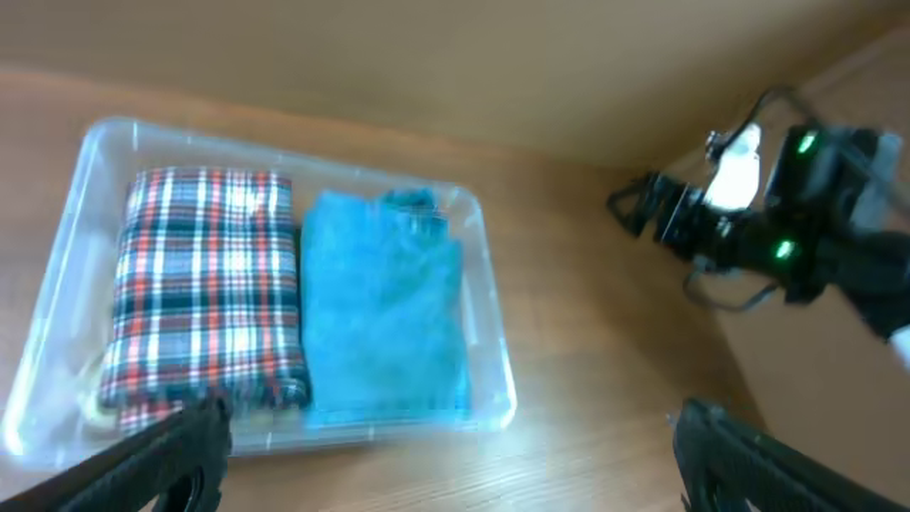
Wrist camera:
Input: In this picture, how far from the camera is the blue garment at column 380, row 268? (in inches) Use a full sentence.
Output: The camera sees the blue garment at column 380, row 268 at a depth of 18.5 inches.
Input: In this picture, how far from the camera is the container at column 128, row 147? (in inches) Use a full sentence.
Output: The camera sees the container at column 128, row 147 at a depth of 16.4 inches.
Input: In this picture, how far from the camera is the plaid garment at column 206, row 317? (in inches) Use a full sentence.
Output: The camera sees the plaid garment at column 206, row 317 at a depth of 14.7 inches.
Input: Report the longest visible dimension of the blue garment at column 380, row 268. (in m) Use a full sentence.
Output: Physically, the blue garment at column 380, row 268 is about 0.232 metres in length.
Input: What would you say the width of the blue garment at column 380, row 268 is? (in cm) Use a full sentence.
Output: The real width of the blue garment at column 380, row 268 is roughly 15.9 centimetres.
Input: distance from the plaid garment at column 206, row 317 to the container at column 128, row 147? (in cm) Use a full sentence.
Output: Measured point to point, the plaid garment at column 206, row 317 and the container at column 128, row 147 are 18.2 centimetres apart.
